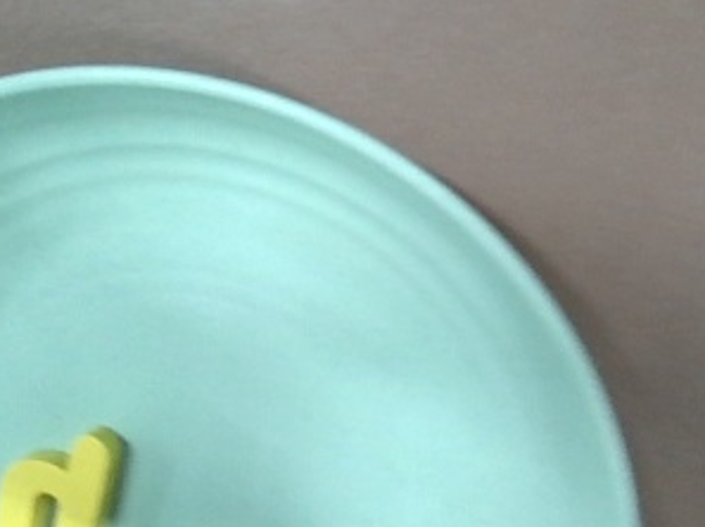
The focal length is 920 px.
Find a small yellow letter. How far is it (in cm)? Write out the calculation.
Pixel: (81, 480)
Edges: (5, 474), (112, 506)
Span in pixels = sqrt((112 - 5)^2 + (506 - 474)^2) = 112 px
Physical span ≈ 2.4 cm
Depth = focal length * physical span / span in pixels = 920 * 2.4 / 112 = 19.7 cm
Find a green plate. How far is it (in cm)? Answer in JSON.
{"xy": [181, 262], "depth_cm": 19.2}
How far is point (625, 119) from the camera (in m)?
0.18
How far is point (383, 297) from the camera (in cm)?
18.7
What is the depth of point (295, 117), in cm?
16.5
